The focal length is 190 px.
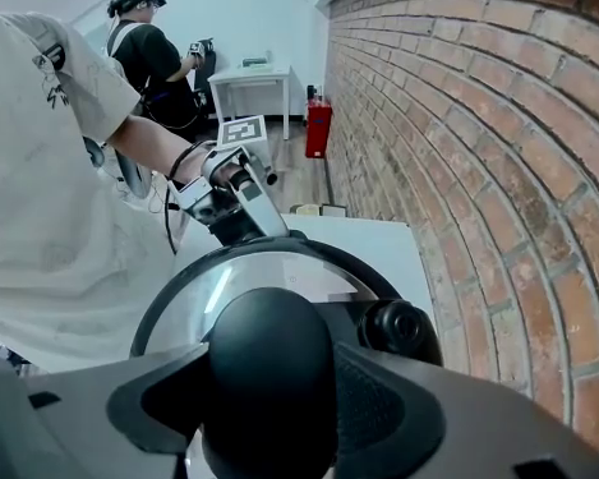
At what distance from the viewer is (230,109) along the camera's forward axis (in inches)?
86.95

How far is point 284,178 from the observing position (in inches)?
69.76

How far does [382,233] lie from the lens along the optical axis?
18.86 inches

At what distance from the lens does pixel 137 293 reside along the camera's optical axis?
27.6 cm

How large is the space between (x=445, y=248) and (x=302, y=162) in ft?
5.80

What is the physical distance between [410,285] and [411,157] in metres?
0.34

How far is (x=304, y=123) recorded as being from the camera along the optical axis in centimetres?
244.7

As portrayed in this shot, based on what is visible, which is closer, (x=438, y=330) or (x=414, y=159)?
(x=438, y=330)

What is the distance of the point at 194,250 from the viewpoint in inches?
16.66

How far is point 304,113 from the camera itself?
91.19 inches

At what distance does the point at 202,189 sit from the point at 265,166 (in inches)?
3.37

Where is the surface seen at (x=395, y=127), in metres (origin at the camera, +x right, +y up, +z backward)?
(0.318, 0.367, -0.571)

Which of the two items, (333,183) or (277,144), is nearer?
(333,183)

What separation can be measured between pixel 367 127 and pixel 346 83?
0.56 metres

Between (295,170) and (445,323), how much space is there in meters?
1.76

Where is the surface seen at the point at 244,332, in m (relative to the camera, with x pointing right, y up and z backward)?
(-0.027, -0.048, -0.090)

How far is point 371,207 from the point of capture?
78.8 cm

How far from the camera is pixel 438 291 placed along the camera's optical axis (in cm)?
36.7

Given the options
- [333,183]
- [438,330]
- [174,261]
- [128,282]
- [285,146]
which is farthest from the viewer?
[285,146]

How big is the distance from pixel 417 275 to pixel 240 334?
447 millimetres

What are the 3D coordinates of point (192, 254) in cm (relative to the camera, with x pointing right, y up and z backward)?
(-25.4, -3.4, -41.7)

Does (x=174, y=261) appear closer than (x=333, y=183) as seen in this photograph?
Yes

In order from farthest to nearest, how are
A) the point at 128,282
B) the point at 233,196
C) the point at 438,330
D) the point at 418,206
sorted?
the point at 418,206 > the point at 438,330 > the point at 128,282 > the point at 233,196
